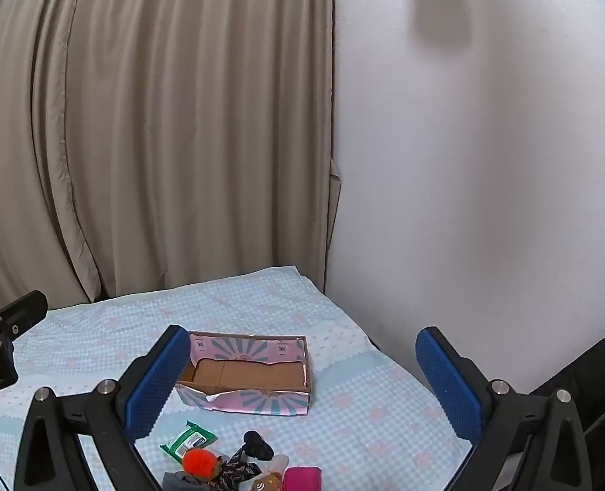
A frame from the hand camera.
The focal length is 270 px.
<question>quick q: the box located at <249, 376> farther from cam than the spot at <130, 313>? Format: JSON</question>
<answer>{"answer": false}</answer>
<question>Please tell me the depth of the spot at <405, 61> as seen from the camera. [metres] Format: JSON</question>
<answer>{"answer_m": 0.636}</answer>
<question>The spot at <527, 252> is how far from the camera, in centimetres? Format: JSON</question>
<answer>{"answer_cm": 44.1}</answer>
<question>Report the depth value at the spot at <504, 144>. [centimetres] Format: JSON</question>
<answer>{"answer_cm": 44.9}</answer>
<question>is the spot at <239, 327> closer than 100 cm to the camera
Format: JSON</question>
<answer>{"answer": true}</answer>
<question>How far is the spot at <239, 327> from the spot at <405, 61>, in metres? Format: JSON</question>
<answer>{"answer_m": 0.990}</answer>
